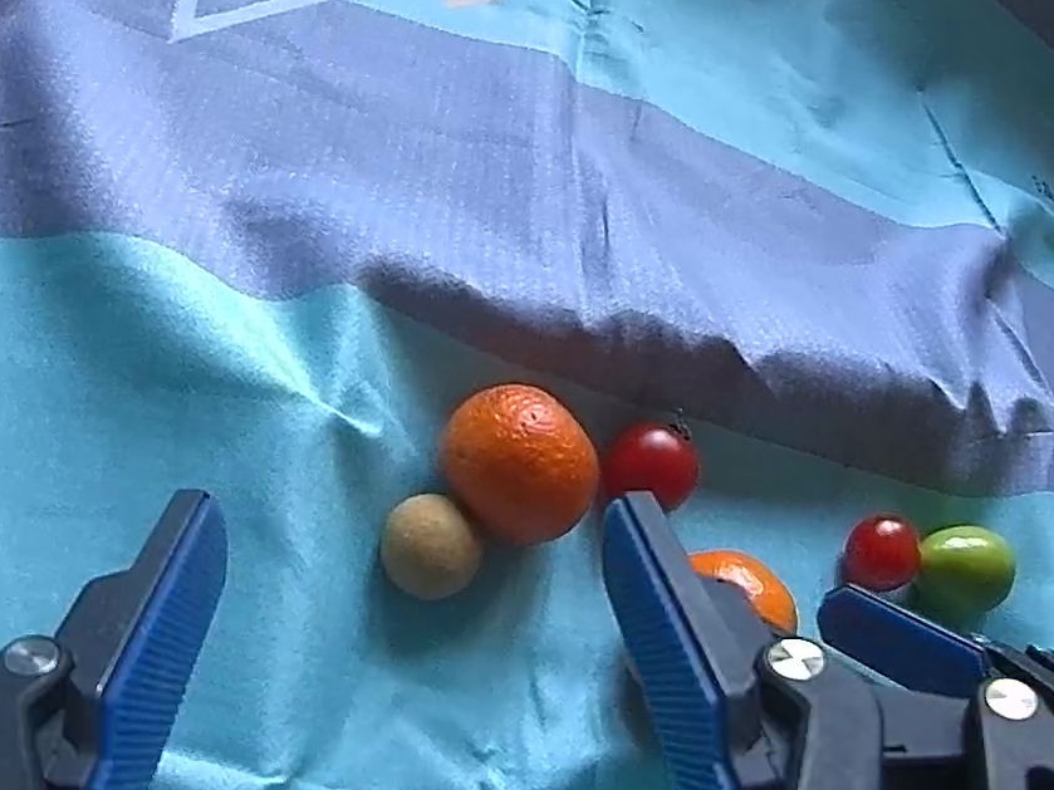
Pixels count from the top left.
need width of the large orange @ <521, 475>
Answer in millimetres. Use a full sentence.
=> The large orange @ <521, 475> is roughly 43 millimeters across.
Find the distance between the green fruit @ <969, 565> and the large orange @ <521, 475>. Answer in millimetres. Use a full sentence.
=> A straight line from the green fruit @ <969, 565> to the large orange @ <521, 475> would be 173 millimeters long.
